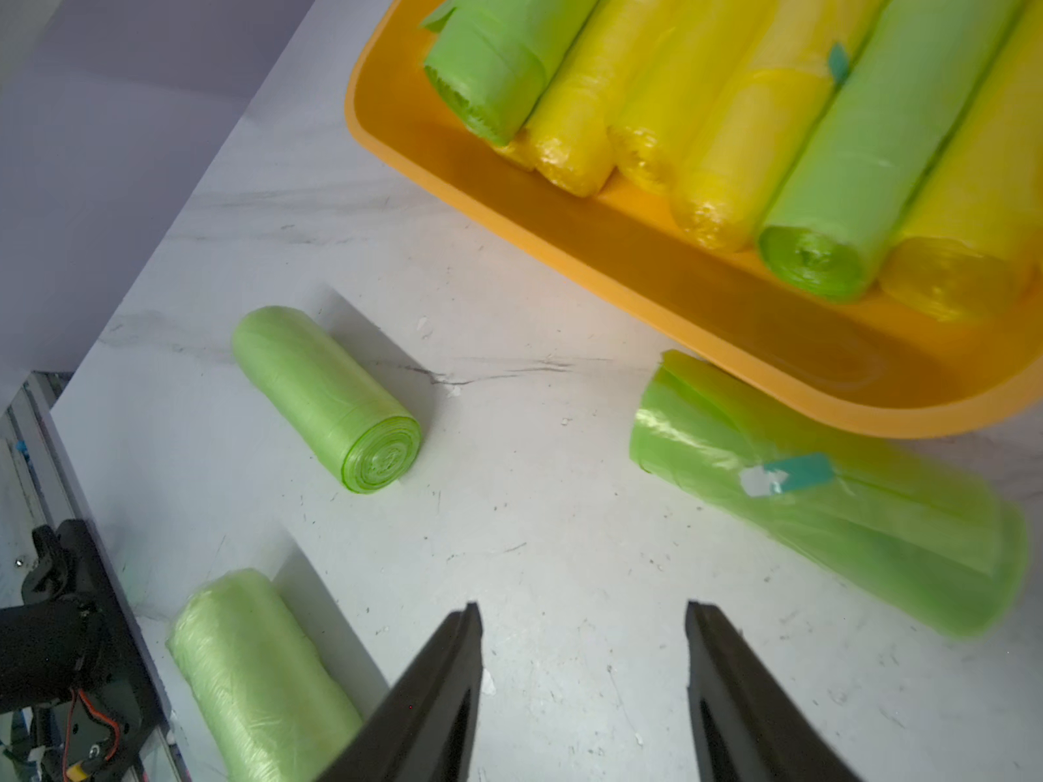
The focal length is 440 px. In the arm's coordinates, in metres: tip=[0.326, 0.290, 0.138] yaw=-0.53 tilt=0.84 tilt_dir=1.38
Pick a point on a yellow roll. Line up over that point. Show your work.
Yellow roll: at (763, 118)
Going straight down, the gripper lands at: (672, 583)
Error right in the image: about 0.057 m
Error up in the image: about 0.175 m
Image right, in the arm's axes = (cos(yaw), sin(yaw)) = (cos(-0.53), sin(-0.53)) = (0.863, -0.506)
Image up, in the arm's axes = (-sin(yaw), cos(yaw)) = (0.506, 0.863)
Move = error right * image right + error up * image up = 0.057 * (0.863, -0.506) + 0.175 * (0.506, 0.863) = (0.138, 0.122) m
Target = tip + move = (0.326, 0.290) + (0.138, 0.122) = (0.464, 0.412) m
Length of the move = sqrt(0.138^2 + 0.122^2) = 0.184 m
Already lined up (within 0.02 m)? 0.184 >= 0.02, so no
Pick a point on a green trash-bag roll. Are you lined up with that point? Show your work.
Green trash-bag roll: at (279, 715)
Going straight down, the gripper lands at: (672, 583)
Error right in the image: about -0.185 m
Error up in the image: about -0.061 m
Image right, in the arm's axes = (cos(yaw), sin(yaw)) = (cos(-0.53), sin(-0.53)) = (0.863, -0.506)
Image up, in the arm's axes = (-sin(yaw), cos(yaw)) = (0.506, 0.863)
Move = error right * image right + error up * image up = -0.185 * (0.863, -0.506) + (-0.061) * (0.506, 0.863) = (-0.191, 0.041) m
Target = tip + move = (0.326, 0.290) + (-0.191, 0.041) = (0.135, 0.331) m
Length of the move = sqrt((-0.191)^2 + 0.041^2) = 0.195 m
Lined up (within 0.02 m)? 0.195 >= 0.02, so no
